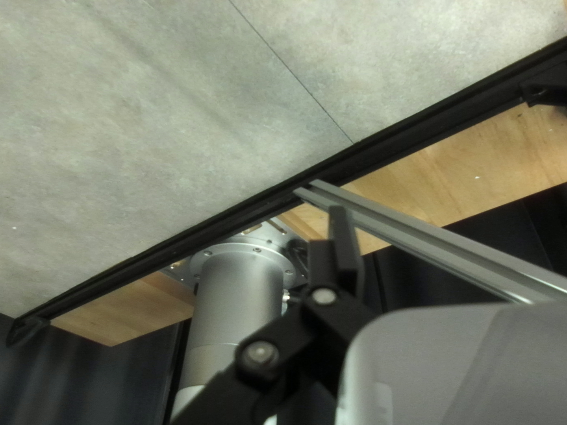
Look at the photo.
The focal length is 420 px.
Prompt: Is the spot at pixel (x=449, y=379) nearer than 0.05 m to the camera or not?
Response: No

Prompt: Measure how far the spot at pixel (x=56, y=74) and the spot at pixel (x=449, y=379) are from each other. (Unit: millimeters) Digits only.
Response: 331

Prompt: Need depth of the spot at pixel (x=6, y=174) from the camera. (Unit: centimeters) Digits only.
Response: 39.2

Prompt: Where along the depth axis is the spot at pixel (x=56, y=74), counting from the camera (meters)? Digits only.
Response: 0.308

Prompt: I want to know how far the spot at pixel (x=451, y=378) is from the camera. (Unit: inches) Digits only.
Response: 2.7

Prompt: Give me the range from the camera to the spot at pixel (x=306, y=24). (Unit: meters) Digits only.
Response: 0.268

